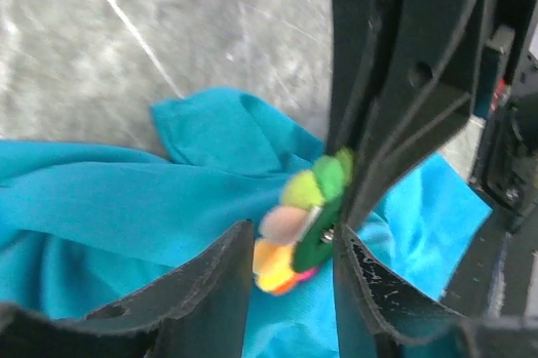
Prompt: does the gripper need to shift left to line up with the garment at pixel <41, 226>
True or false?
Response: True

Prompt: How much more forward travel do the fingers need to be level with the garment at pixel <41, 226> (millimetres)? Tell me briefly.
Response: About 26 millimetres along the axis.

